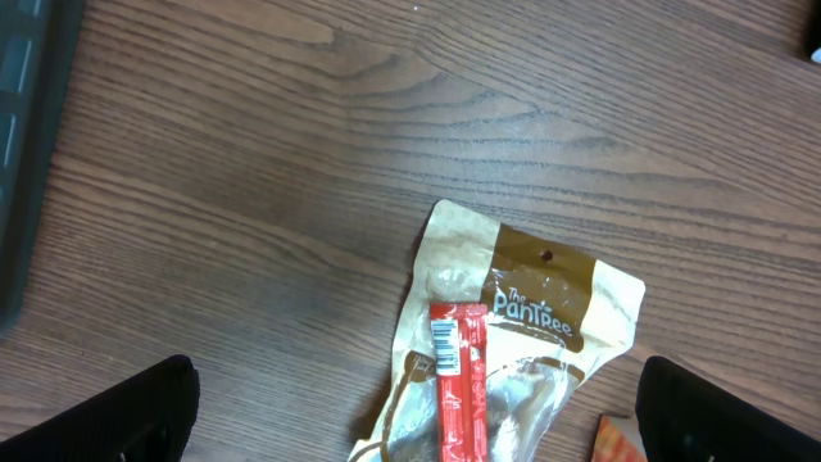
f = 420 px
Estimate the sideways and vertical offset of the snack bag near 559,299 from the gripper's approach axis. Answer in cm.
Right 9.2 cm, down 7.8 cm.
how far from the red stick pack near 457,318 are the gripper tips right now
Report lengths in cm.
15.2 cm.
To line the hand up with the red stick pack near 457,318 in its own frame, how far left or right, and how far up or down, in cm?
Right 2.7 cm, down 8.0 cm.
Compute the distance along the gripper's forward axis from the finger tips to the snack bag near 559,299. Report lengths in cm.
14.2 cm.
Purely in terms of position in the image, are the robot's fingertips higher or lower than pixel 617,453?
Higher.
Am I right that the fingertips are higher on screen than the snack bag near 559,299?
No.
